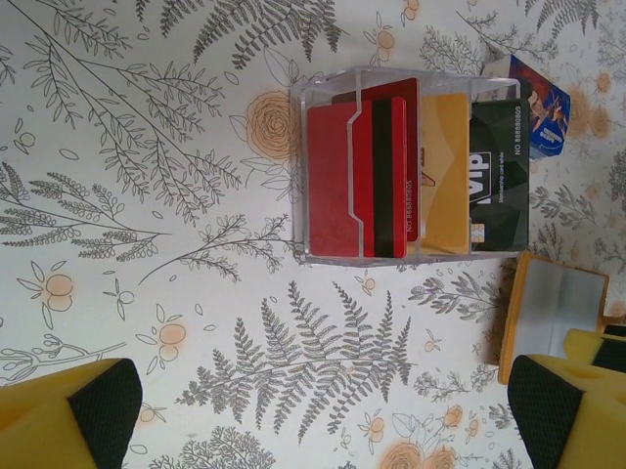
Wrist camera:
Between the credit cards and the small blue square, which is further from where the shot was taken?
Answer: Comparing the small blue square with the credit cards, the object at greater depth is the small blue square.
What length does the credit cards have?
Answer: The longest visible dimension of the credit cards is 7.9 cm.
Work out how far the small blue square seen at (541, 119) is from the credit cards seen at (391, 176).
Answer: The estimated distance from the credit cards to the small blue square is 15.9 cm.
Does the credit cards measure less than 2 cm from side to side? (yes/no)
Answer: no
